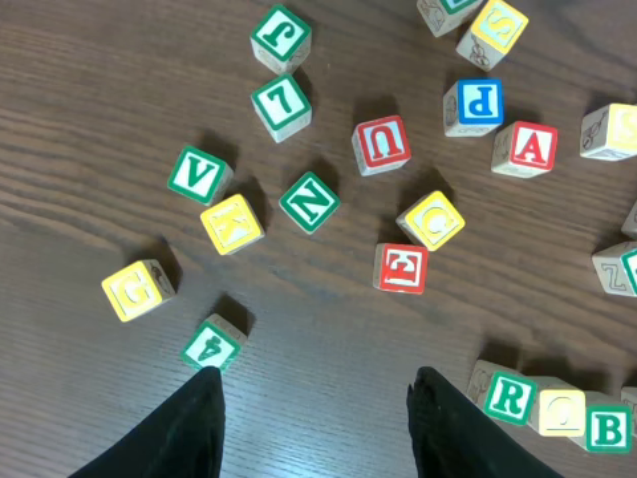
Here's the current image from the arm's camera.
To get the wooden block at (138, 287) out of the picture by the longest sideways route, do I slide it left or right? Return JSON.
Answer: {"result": "right"}
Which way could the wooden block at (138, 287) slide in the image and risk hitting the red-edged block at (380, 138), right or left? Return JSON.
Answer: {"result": "right"}
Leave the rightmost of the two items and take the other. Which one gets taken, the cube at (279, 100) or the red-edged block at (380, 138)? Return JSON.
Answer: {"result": "the cube"}
